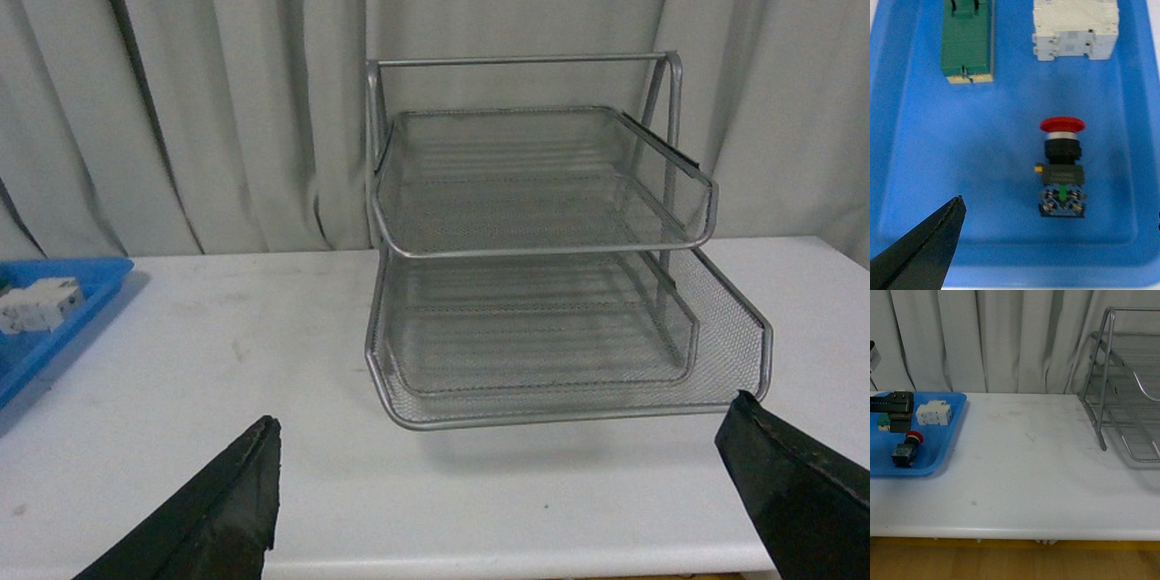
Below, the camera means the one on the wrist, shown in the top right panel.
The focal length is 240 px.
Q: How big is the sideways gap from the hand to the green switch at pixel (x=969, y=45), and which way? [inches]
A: Left 2.7 inches
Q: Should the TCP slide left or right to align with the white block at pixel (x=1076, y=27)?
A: Right
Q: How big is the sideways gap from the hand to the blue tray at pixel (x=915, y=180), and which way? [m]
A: Left 0.116 metres
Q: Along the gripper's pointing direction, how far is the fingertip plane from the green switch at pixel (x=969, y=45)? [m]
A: 0.153 metres
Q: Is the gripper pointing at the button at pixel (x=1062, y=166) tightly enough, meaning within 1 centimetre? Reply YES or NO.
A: NO
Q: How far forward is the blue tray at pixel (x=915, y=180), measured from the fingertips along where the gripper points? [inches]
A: 3.6 inches
